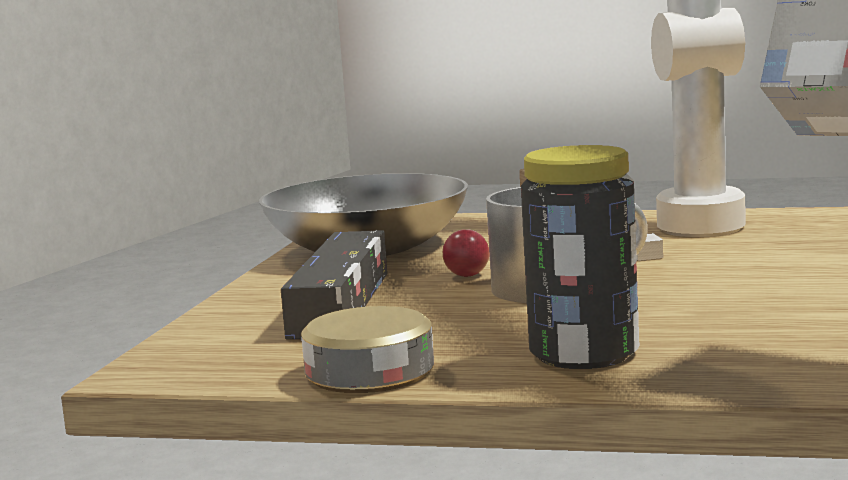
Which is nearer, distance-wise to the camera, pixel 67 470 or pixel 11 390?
pixel 67 470

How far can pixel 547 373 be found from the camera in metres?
0.81

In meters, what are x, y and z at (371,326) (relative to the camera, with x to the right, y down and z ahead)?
(-0.034, 0.056, 0.821)

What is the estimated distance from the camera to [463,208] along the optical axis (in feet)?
17.05

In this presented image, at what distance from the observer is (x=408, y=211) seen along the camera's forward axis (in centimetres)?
111.6

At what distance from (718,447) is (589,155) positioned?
0.20m

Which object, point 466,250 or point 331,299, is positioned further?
point 466,250

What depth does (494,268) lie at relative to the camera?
3.286ft

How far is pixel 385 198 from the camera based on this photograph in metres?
1.28

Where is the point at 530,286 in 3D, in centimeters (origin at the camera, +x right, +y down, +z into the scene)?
(6.9, 3.0, 82.5)

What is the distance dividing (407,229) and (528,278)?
0.32m

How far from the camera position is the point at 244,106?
5.55 metres

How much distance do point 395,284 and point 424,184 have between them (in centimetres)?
22.7

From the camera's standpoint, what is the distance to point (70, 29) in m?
4.58

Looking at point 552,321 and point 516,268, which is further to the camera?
point 516,268

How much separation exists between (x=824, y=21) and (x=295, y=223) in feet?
1.72

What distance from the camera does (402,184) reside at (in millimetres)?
1284
